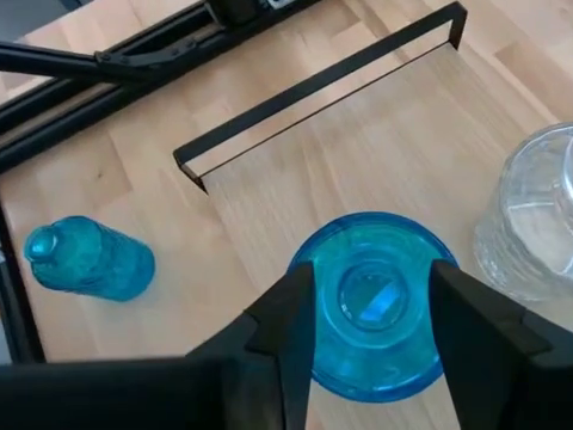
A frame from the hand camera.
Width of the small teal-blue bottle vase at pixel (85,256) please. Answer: approx. 6.2 cm
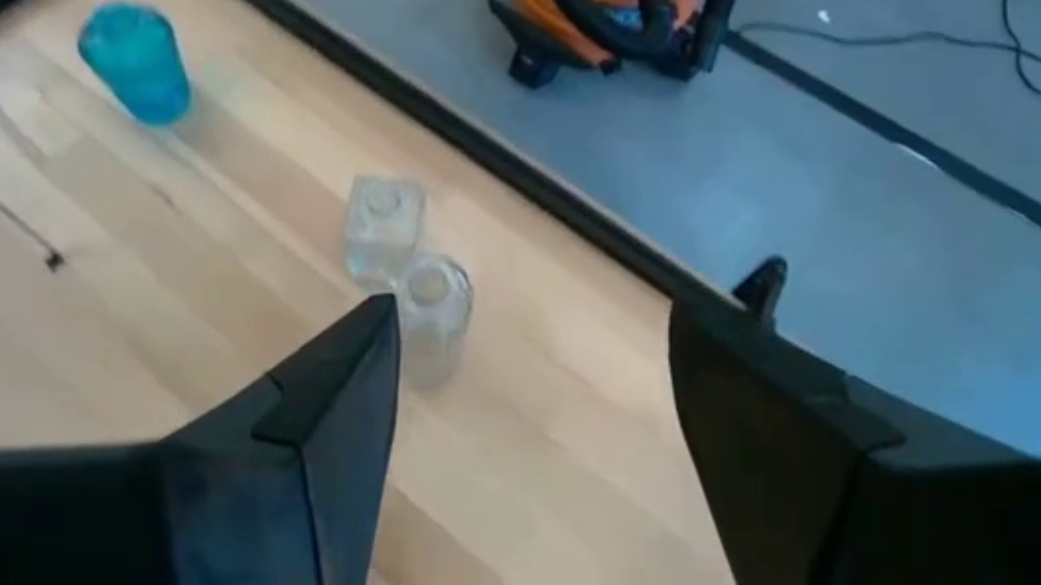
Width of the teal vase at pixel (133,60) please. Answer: approx. 6.8 cm
